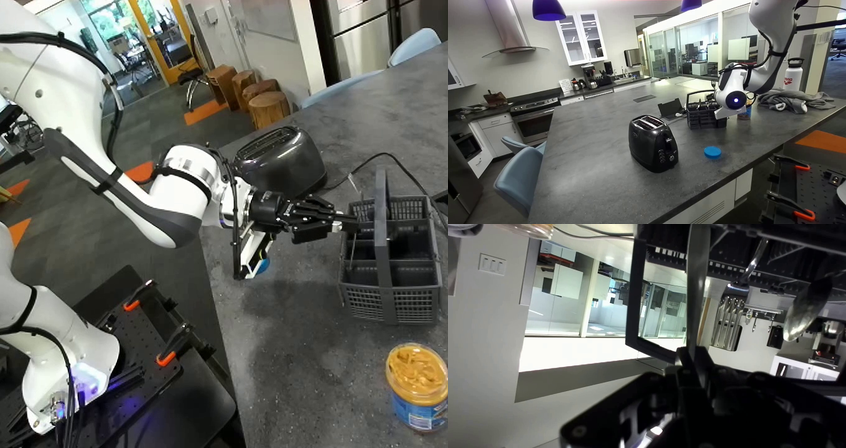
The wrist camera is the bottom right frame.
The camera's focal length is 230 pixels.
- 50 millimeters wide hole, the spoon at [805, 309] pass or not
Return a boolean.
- True
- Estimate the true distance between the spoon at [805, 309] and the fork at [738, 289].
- 56 millimeters
